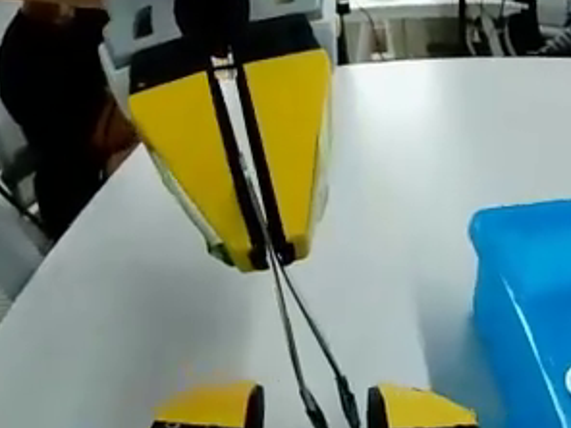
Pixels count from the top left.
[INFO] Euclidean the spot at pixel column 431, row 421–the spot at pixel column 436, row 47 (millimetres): 2810
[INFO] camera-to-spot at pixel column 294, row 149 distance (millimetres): 82
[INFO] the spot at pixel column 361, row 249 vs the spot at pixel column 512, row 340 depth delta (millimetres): 115
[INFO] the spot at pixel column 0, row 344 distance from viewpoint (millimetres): 207
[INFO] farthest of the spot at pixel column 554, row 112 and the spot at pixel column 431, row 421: spot at pixel column 554, row 112
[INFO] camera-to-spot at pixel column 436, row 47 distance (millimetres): 2443
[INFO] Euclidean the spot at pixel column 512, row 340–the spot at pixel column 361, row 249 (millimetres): 123
